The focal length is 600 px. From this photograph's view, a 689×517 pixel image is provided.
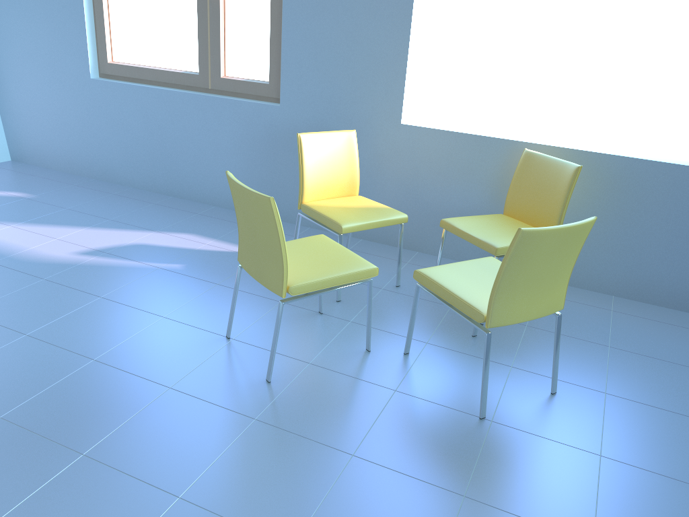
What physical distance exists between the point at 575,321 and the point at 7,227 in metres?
3.08

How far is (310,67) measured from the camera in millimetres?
3356

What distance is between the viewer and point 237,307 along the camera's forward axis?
269 centimetres

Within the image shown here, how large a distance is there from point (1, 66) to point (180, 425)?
369 cm

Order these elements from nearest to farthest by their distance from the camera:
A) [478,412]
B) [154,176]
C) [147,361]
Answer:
[478,412] < [147,361] < [154,176]

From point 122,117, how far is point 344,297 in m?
2.23

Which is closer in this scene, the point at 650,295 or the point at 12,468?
the point at 12,468

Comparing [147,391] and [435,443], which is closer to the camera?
[435,443]

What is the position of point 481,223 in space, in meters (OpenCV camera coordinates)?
(0.65, -0.17, 2.83)

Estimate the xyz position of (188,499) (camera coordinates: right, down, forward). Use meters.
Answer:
(-0.43, 0.66, 1.64)

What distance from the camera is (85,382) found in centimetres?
210

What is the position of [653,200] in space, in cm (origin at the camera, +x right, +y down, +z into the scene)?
(148, -27, 285)

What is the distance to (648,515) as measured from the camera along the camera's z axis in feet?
5.58

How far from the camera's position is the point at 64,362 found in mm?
2200

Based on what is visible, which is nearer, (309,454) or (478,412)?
(309,454)

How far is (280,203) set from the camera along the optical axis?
3.74m

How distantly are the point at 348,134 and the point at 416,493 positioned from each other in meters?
1.87

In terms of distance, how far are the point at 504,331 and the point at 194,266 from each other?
1559mm

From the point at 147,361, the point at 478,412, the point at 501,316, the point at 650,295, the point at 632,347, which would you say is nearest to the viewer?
the point at 501,316

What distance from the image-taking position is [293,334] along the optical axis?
2.50 m

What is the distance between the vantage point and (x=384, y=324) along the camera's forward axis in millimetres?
2634

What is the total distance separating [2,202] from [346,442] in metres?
2.98

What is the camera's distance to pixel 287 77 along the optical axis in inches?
135
